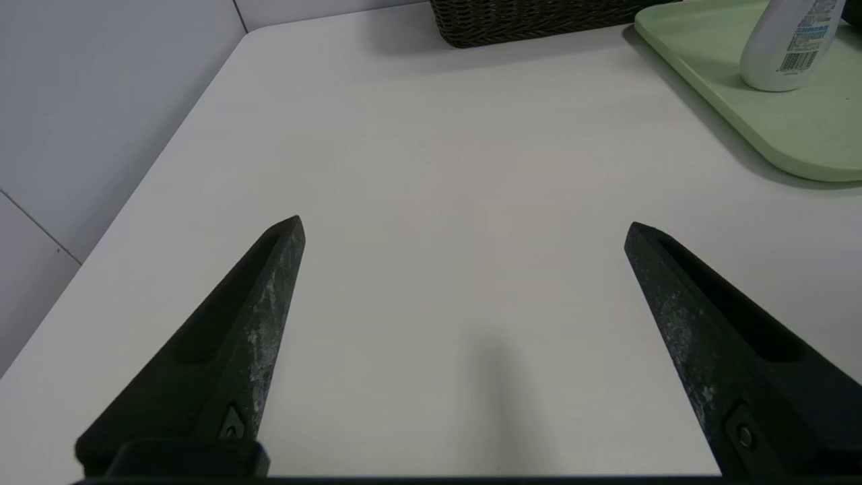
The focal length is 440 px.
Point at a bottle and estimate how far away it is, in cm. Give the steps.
Position in the image: (787, 44)
Opposite edges: (757, 23), (824, 56)
Apparent span = √((824 - 757)² + (56 - 23)²) = 75 px
True span ≈ 4.7 cm
Distance from the camera = focal length · true span / apparent span = 440 · 4.7 / 75 = 27.6 cm
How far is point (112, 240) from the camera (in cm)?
29.2
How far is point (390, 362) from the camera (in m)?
0.20
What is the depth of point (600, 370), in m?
0.18
